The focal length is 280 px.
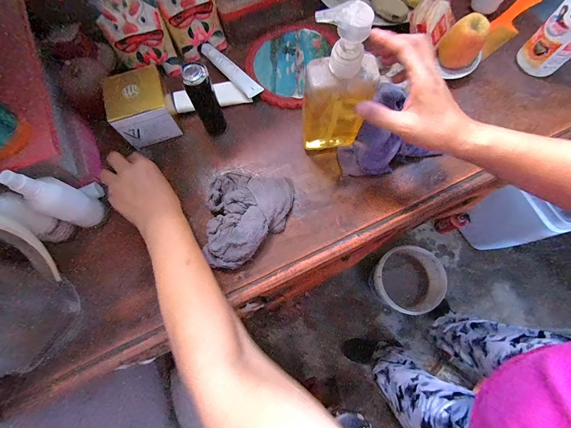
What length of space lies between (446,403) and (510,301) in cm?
90.7

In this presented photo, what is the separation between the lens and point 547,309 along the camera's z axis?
115.4 centimetres

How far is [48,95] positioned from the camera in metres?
0.416

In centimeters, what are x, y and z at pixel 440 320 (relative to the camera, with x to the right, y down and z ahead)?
(60.3, 41.1, 108.7)

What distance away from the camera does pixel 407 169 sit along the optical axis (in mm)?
449

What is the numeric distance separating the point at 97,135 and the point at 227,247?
0.981 ft

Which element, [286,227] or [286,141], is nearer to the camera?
[286,227]

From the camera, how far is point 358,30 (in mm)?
260

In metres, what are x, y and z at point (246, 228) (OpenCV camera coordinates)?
(-0.055, 0.020, 0.396)

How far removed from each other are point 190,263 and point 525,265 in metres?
1.432

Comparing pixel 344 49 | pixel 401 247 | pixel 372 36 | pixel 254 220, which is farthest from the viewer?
pixel 401 247

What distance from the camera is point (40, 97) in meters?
0.410

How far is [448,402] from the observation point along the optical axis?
585mm

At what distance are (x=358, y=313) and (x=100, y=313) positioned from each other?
3.507 feet

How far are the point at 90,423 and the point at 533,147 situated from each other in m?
1.041

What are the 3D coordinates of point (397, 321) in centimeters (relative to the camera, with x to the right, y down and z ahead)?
(48.4, 46.0, 120.6)

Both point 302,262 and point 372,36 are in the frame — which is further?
point 302,262

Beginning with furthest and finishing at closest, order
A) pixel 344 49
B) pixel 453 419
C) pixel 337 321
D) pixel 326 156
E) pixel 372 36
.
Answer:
pixel 337 321 > pixel 453 419 > pixel 326 156 > pixel 372 36 > pixel 344 49

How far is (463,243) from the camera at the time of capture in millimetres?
1281

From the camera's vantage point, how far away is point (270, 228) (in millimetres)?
409

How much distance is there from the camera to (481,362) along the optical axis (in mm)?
702

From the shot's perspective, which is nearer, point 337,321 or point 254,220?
point 254,220

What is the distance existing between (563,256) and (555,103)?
0.979 m
